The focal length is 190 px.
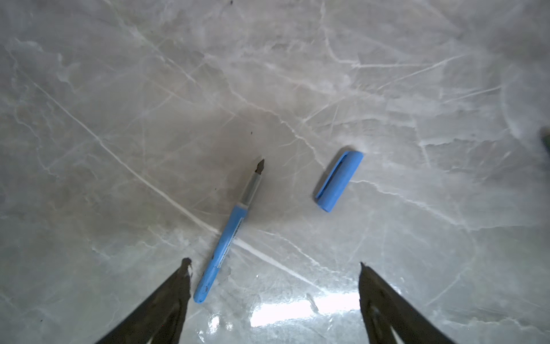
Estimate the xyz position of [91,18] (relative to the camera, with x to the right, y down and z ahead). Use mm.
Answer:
(-170, -132, 180)

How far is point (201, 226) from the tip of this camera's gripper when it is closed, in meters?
0.099

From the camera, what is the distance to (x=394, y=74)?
19.0cm

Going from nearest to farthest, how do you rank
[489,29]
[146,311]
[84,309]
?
1. [146,311]
2. [84,309]
3. [489,29]

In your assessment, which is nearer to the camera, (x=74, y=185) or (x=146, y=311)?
(x=146, y=311)

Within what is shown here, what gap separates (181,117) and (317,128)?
12.6cm

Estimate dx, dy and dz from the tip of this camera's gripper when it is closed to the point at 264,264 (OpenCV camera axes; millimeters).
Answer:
(-7, 27, 76)

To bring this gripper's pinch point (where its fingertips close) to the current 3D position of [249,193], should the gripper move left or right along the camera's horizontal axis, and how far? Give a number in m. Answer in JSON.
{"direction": "left", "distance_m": 0.021}

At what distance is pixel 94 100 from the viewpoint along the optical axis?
17.4 centimetres

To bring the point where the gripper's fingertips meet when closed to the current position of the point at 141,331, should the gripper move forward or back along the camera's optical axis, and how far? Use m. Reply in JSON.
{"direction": "back", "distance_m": 0.033}

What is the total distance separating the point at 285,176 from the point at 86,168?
17.5 centimetres

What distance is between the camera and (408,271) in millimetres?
175

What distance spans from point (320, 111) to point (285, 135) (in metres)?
0.040

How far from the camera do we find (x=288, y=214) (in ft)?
0.572

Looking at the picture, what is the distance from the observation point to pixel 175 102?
17.7 centimetres

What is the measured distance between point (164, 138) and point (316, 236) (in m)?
0.161

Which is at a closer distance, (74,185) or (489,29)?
(74,185)

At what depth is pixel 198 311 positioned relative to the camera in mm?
164

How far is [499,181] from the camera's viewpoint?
18.6 centimetres

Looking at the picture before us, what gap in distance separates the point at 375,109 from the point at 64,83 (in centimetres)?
28.8

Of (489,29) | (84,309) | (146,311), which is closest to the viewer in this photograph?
(146,311)

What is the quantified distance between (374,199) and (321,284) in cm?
8.6

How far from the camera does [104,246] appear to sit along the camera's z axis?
16.5 centimetres

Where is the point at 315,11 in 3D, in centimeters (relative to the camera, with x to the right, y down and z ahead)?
(4.2, -14.7, 19.1)

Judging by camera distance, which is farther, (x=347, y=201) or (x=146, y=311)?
(x=347, y=201)

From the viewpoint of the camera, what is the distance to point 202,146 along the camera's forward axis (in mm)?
175

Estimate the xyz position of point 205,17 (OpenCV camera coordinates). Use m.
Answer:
(-0.066, -0.136, 0.185)
